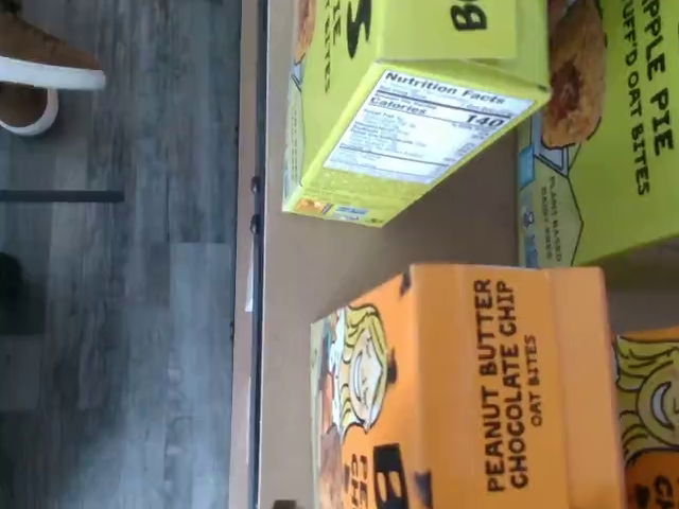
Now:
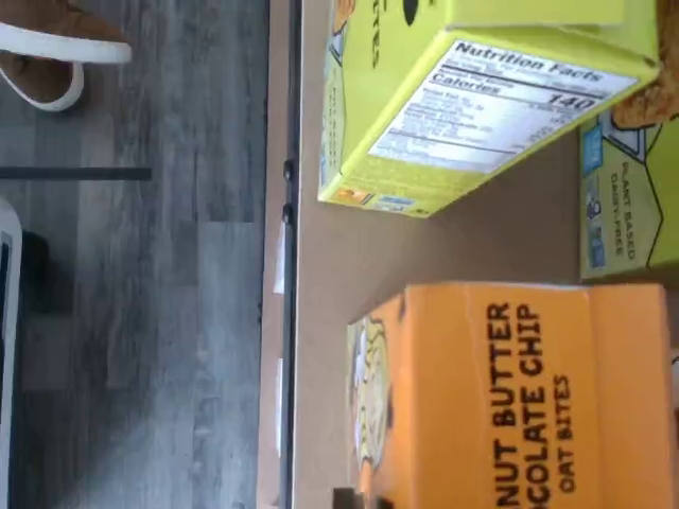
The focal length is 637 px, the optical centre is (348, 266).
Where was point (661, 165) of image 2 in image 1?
[580, 179]
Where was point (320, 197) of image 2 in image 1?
[284, 208]
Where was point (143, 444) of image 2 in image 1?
[114, 464]
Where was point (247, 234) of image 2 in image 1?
[218, 255]
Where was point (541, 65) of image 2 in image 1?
[455, 90]
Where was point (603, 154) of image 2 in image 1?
[534, 170]
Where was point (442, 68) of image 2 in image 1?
[378, 93]
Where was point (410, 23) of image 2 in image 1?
[352, 56]
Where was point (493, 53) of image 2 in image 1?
[416, 81]
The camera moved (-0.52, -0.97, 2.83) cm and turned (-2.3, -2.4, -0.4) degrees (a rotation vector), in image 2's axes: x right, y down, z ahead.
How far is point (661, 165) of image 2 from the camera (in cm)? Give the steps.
Match in image 1: (580, 179)
Lens distortion: small
Corrected for the turn = (580, 179) rotated by (2.3, 2.4, 0.4) degrees = (613, 153)
Shift in x = 613 - 661 = -48 px
Pixels from centre = 613 - 348 = 265 px
Depth = (focal length × move right - pixels from centre × move ahead) / shift = (637 × (-0.52) - 265 × 2.83) / (-48) = (-331.24 - 749.95) / (-48) = -1081.19 / (-48) = 22.5 cm
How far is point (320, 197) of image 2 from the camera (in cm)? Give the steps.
Match in image 1: (284, 208)
Lens distortion: small
Corrected for the turn = (284, 208) rotated by (2.3, 2.4, 0.4) degrees = (311, 182)
Shift in y = 182 - 197 = -15 px
Pixels from centre = 182 - 266 = -84 px
Depth = (focal length × move down - pixels from centre × move ahead) / shift = (637 × (-0.97) - (-84) × 2.83) / (-15) = (-617.89 - (-237.72)) / (-15) = -380.17 / (-15) = 25.3 cm
